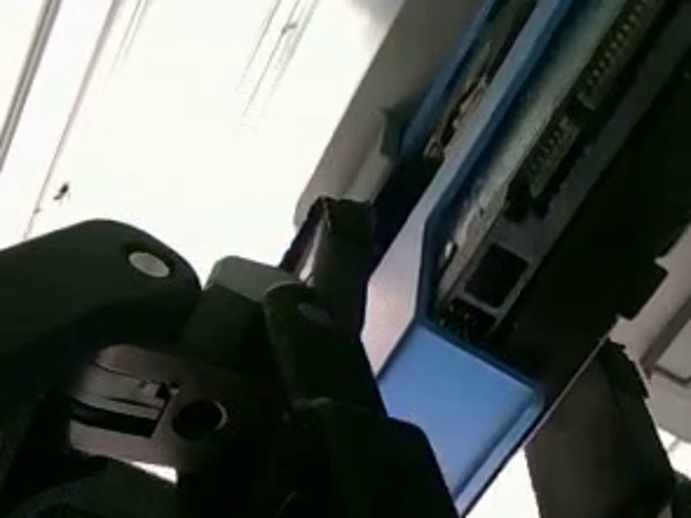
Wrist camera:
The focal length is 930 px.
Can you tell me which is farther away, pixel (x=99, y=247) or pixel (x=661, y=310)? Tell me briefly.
Pixel (x=661, y=310).
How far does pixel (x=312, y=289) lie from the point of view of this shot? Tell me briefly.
Estimated at 12.4 cm.
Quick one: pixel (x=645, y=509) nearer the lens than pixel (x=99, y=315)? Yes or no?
No.
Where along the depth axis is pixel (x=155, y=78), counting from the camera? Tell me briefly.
Maybe 27.7 cm.
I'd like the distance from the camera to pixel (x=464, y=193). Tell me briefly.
Estimated at 14.0 cm.
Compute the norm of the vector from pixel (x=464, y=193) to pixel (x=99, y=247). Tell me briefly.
About 5.7 cm apart.
